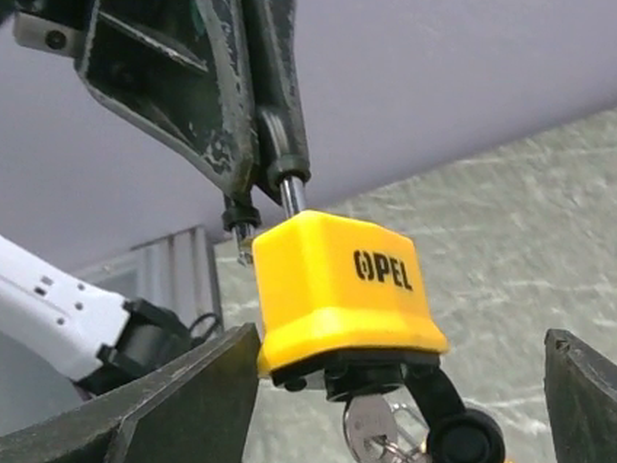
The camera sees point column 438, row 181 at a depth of 80.6 cm.
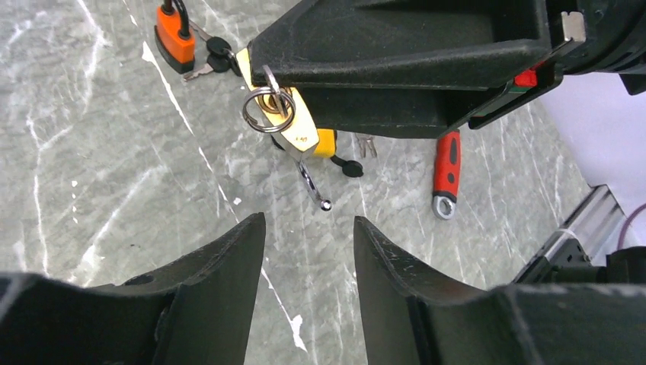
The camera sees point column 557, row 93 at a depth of 61.6 cm.
